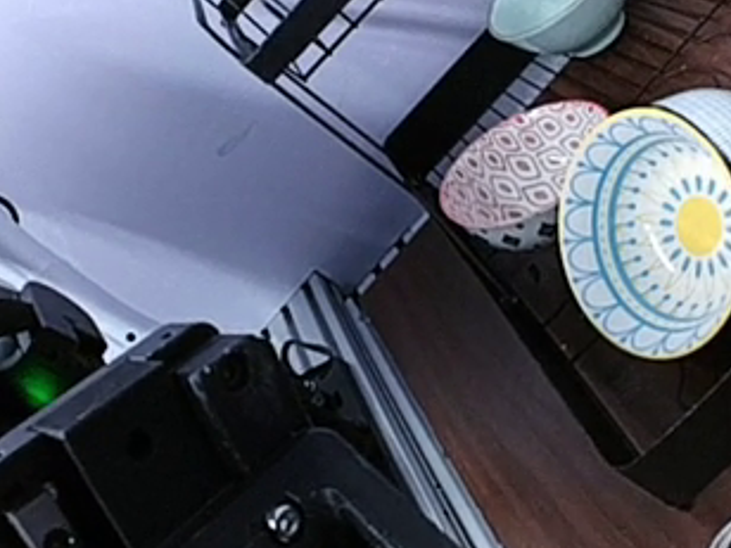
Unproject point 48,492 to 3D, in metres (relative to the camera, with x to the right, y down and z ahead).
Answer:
(-0.059, 0.040, 0.138)

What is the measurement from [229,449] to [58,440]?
0.110 feet

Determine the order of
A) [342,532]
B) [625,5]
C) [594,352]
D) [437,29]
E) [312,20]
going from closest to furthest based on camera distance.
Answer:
[342,532] < [312,20] < [594,352] < [625,5] < [437,29]

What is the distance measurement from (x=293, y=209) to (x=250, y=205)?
3.7 centimetres

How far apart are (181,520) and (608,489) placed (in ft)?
1.006

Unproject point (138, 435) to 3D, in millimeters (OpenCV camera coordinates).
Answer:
(-43, 31, 147)

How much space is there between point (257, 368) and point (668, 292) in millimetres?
305

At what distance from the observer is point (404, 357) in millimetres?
581

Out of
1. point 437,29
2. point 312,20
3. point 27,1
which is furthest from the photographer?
point 437,29

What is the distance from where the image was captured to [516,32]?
0.566 metres

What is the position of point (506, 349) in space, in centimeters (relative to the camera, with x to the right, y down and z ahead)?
(9.0, 4.9, 50.8)

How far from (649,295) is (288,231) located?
0.356 m

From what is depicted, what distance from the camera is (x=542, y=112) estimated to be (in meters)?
0.500

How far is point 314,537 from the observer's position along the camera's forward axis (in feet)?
0.473

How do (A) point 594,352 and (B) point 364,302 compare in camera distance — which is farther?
(B) point 364,302

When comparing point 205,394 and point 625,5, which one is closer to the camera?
point 205,394

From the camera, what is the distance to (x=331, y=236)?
0.701m

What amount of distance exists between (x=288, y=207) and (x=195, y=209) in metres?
0.078

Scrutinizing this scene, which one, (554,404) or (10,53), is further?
(10,53)

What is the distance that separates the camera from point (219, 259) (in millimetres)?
681

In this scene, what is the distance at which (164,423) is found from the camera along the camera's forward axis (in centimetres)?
14.9

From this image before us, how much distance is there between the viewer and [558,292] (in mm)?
485

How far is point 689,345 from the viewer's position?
355 mm
